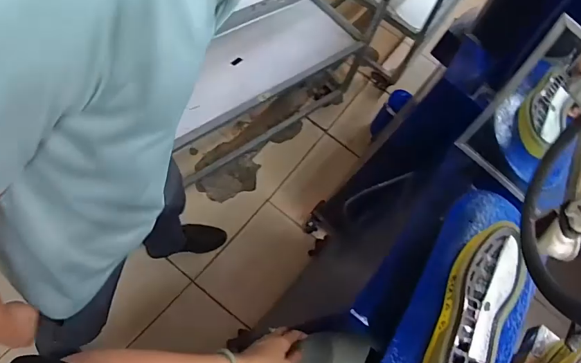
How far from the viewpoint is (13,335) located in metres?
0.454

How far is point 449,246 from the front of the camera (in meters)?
0.575

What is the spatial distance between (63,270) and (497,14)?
84.8 centimetres

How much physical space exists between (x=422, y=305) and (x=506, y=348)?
0.540ft

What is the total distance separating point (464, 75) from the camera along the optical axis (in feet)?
2.832

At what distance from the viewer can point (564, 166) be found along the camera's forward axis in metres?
0.737

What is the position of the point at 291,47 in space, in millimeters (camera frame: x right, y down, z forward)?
(9, -455, 1400)

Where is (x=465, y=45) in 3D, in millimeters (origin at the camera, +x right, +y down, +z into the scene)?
(427, -307, 919)

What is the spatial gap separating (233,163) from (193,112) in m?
0.420

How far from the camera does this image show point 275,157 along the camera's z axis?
1599 millimetres

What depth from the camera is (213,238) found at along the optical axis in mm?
1378

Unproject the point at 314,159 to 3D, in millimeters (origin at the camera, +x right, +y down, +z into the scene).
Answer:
(92, -84, 1639)

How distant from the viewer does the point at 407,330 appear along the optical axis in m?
0.509

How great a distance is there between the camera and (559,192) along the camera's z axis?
763mm

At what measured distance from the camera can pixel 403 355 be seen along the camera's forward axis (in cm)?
49.8
